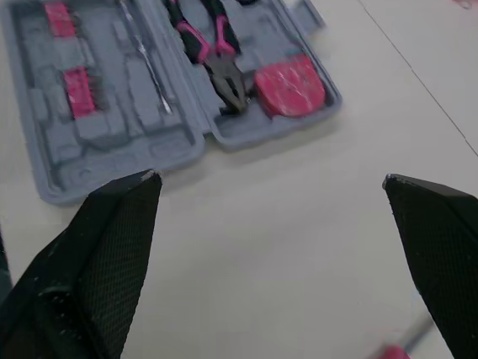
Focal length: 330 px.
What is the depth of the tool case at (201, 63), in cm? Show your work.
Physical span ≈ 24.4 cm
Opposite edges: (19, 106), (306, 39)
Span in the image = √((306 − 19)² + (106 − 39)²) = 295 px
Depth = focal length × physical span ÷ span in the image = 330 × 24.4 ÷ 295 = 27.3 cm
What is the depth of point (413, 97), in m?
0.33
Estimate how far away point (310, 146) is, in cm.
28.7
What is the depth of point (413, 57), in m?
0.35
